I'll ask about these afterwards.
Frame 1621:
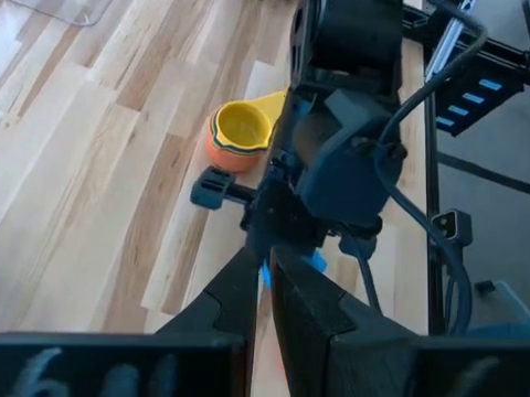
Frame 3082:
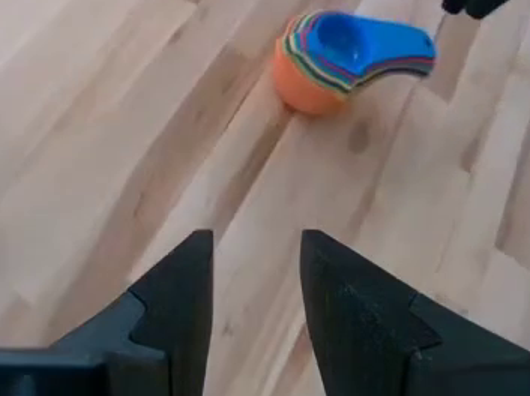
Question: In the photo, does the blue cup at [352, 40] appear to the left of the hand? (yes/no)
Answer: no

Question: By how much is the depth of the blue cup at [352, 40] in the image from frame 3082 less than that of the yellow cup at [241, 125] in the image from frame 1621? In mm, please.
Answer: 71 millimeters

